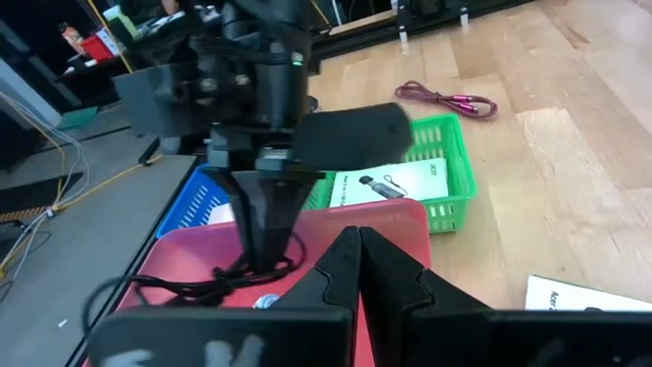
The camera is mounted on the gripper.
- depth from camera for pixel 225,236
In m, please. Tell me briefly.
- About 0.31 metres.
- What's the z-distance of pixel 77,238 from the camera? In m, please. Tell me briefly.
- Maybe 2.41 metres.
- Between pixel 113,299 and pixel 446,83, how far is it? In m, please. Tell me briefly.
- Just about 0.49 metres.
